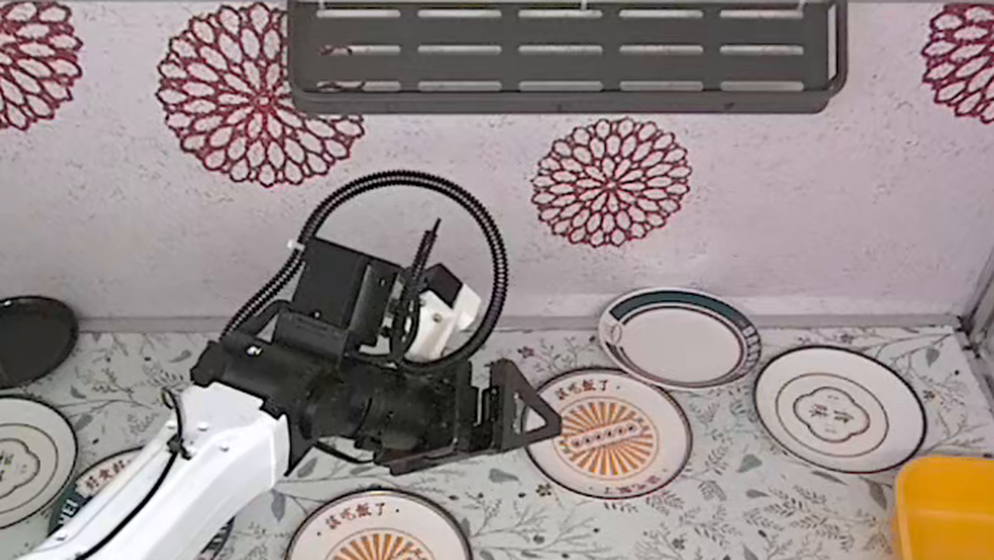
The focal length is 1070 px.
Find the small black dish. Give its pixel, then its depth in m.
(13, 342), 1.216 m
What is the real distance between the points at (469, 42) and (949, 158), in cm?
54.8
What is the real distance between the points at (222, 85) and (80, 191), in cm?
21.0
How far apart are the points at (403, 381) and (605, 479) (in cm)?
41.5
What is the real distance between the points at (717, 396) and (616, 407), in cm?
11.7
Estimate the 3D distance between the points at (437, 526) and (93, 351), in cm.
46.9
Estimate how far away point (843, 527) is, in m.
1.066
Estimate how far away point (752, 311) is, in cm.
128.3
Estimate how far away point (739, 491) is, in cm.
110.4
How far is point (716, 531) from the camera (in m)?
1.066
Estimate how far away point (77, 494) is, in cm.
107.7
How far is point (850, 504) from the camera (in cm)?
108.6
